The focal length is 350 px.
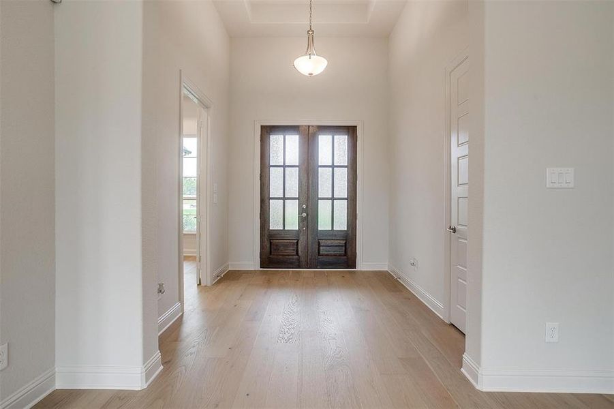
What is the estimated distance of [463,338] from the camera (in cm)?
273

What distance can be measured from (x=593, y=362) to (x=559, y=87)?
1567mm

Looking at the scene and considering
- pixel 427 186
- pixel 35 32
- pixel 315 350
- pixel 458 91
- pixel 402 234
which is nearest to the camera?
pixel 35 32

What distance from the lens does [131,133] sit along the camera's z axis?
1951 mm

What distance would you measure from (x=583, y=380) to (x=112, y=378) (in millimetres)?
2685

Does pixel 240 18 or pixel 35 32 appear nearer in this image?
pixel 35 32

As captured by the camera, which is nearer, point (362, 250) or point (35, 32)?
point (35, 32)

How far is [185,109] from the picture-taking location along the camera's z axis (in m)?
6.48

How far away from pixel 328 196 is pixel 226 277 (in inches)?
74.6

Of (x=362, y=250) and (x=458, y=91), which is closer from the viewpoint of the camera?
(x=458, y=91)

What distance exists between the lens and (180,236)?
3305 millimetres

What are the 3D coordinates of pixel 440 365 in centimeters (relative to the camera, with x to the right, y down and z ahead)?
(88, 105, 228)

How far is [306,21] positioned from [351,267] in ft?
11.8

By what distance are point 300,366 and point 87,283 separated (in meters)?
1.37

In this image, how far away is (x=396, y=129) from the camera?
4.79 m

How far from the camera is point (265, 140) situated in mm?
5273

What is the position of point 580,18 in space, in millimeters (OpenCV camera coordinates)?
(1523, -1036, 1931)

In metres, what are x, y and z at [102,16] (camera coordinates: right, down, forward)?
(-1.14, -1.05, 1.94)

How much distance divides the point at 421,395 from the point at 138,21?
2.60 meters

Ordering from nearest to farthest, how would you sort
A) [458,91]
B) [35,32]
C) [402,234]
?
[35,32] → [458,91] → [402,234]

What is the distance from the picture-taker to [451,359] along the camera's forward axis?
2359mm

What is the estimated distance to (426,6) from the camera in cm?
363

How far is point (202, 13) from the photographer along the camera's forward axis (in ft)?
12.8
